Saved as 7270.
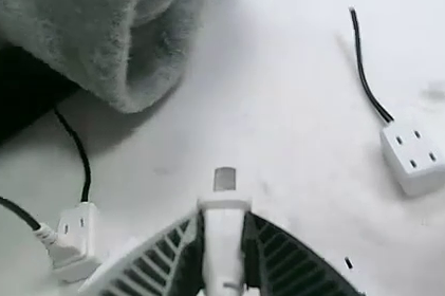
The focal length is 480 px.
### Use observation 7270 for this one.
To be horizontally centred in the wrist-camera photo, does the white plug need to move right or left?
Left.

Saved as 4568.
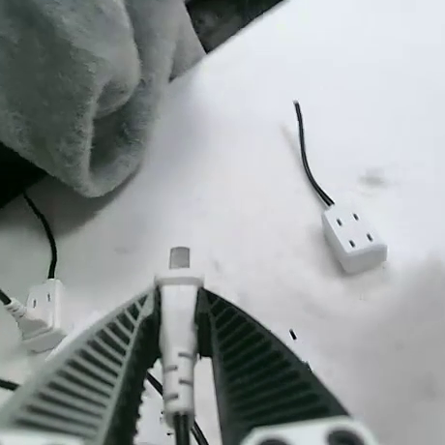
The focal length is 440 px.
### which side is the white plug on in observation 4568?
Right.

